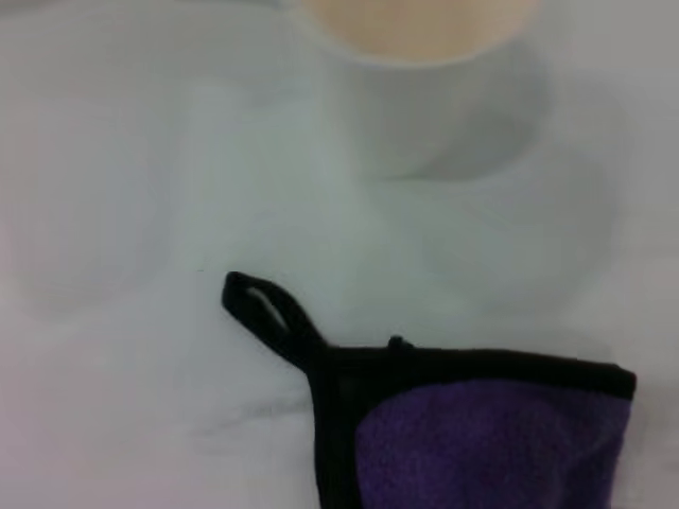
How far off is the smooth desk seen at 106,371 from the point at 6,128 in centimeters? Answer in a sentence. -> As the crow flies, the point at 6,128 to the smooth desk seen at 106,371 is 13.2 centimeters.
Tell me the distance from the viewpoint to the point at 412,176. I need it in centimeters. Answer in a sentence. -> The distance between the lens and the point at 412,176 is 29.0 centimeters.
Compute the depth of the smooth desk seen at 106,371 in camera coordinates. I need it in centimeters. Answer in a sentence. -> The smooth desk seen at 106,371 lies at roughly 28.9 centimeters from the camera.
